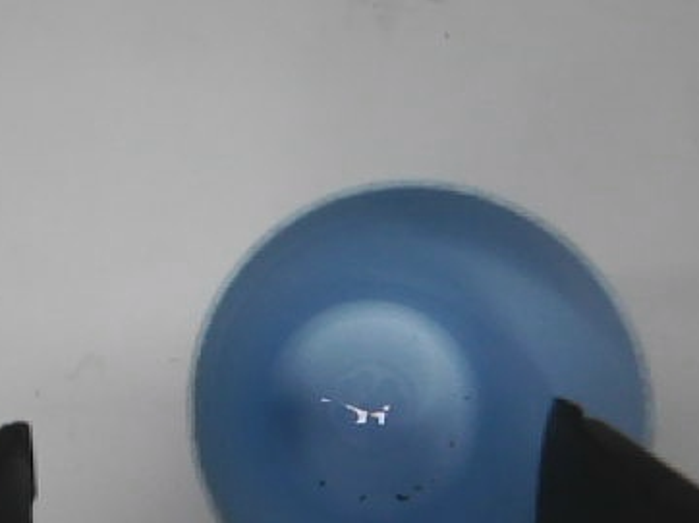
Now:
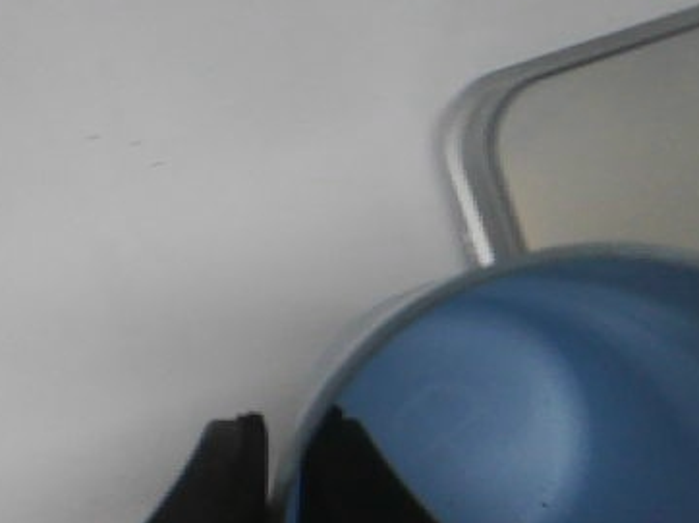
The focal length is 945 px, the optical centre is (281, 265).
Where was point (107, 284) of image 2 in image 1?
[688, 124]
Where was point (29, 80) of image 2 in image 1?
out of view
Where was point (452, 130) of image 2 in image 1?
out of view
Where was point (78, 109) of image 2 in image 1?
out of view
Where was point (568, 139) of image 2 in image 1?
out of view
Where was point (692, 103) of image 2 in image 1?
out of view
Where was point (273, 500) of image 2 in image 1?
on the gripper
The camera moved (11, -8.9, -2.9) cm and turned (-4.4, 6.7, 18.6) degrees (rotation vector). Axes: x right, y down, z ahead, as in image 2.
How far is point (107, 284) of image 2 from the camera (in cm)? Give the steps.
Same point in image 1: (688, 124)
Lens distortion: small
Without the rotation = (688, 124) rotated by (4.4, -6.7, -18.6) degrees = (496, -46)
Parallax in x = 496 - 107 = 389 px
Pixels from centre = 496 - 281 = 215 px
Depth = (focal length · move right - pixels from centre · move ahead) / parallax = (945 · 11 - 215 · (-2.9)) / 389 = (10395 - (-623.5)) / 389 = 11018.5 / 389 = 28.3 cm
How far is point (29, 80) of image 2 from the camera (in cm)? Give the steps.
Same point in image 1: out of view, so can't triangulate
Depth by eye ≈ 28.9 cm
